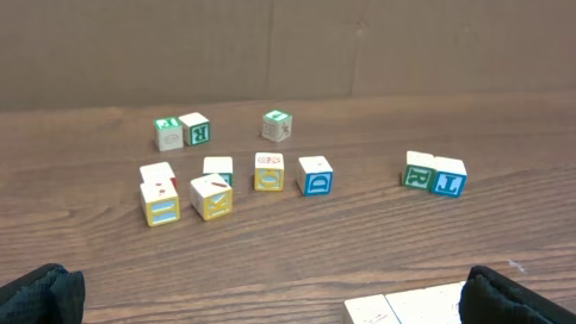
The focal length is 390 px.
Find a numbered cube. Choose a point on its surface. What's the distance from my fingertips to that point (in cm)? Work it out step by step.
Where the fingertips would meet: at (253, 287), depth ≈ 9.5 cm
Numbered cube: at (316, 172), depth ≈ 40.5 cm
Ahead = object depth − fingertip depth = 40.5 − 9.5 = 31.0 cm
Right of the fingertips ≈ 6.2 cm
Down from the fingertips ≈ -1.1 cm
Distance = √(ahead² + right² + down²) = √(31.0² + 6.2² + (-1.1)²) = 31.6 cm
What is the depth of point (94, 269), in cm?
31.6
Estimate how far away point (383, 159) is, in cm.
49.1
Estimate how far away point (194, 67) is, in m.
0.609
